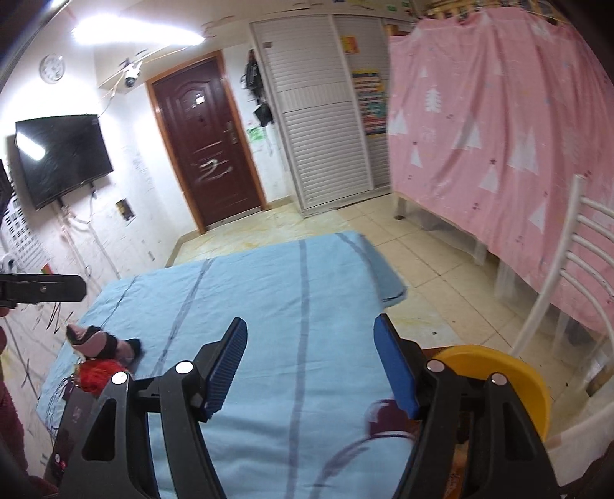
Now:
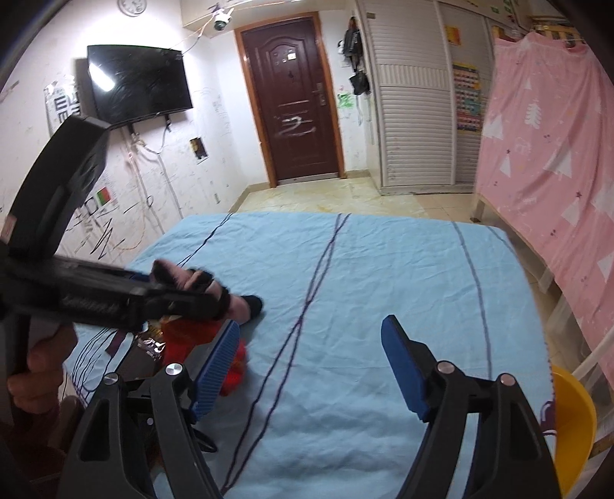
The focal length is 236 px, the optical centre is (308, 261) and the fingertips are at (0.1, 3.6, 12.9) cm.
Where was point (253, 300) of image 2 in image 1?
[134, 342]
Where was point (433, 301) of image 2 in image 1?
[257, 319]
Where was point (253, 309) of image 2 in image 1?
[135, 349]
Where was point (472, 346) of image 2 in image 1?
[286, 353]
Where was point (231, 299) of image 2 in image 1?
[118, 343]
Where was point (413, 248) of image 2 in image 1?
[255, 276]
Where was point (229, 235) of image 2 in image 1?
[133, 296]
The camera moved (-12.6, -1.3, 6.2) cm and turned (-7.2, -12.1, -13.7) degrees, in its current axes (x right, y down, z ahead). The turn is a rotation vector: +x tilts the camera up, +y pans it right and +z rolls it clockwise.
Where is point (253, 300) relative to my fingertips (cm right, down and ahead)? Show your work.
Same point in image 1: (134, 342)
Lens distortion: too large to triangulate
Estimated depth ≈ 21.2 cm
Right of the camera = (x - centre x) · depth / focal length = (253 - 308) · 21.2 / 236 = -4.9 cm
Down from the camera = (y - centre y) · depth / focal length = (300 - 261) · 21.2 / 236 = 3.5 cm
From the fingertips = (right, down, depth) - fingertips = (-4.9, 3.5, 21.2) - (0.1, 3.6, 12.9) = (-5.0, -0.1, 8.3) cm
Is that point where the fingertips would close? no
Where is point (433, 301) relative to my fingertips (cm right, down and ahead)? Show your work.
Same point in image 1: (257, 319)
Lens distortion: too large to triangulate
Estimated depth ≈ 19.4 cm
Right of the camera ≈ 11.5 cm
Down from the camera ≈ 3.6 cm
From the fingertips = (right, down, depth) - fingertips = (11.5, 3.6, 19.4) - (0.1, 3.6, 12.9) = (11.4, 0.0, 6.5) cm
Is that point where the fingertips would close? no
